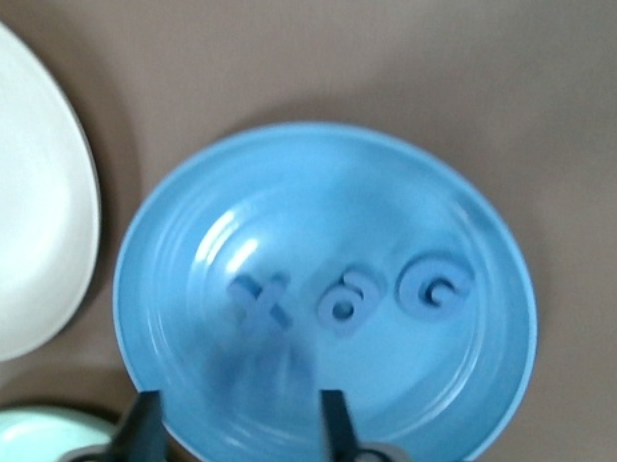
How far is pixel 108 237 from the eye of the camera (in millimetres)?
272

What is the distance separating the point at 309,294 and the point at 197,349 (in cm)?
7.1

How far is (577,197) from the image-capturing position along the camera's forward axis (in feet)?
0.77

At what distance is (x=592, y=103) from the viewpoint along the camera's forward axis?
22.2 cm

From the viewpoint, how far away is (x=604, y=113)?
0.22 m

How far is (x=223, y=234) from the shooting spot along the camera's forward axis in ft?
0.84

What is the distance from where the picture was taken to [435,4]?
218mm

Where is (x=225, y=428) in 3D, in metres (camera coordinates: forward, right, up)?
(0.285, -0.046, -0.110)

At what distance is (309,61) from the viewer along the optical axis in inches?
9.10

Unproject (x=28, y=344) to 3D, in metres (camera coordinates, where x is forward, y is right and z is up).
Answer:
(0.273, -0.154, -0.062)

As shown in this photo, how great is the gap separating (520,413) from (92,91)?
272mm

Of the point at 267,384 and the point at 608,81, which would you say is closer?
the point at 608,81

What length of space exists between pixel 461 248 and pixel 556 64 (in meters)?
0.09

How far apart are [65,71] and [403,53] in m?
0.16

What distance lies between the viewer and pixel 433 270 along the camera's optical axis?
243mm

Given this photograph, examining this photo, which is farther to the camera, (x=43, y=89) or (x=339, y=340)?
(x=339, y=340)

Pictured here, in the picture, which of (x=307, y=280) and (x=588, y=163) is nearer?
(x=588, y=163)

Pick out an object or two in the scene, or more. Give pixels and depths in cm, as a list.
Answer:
- blue plate (285, 189): 24.5 cm
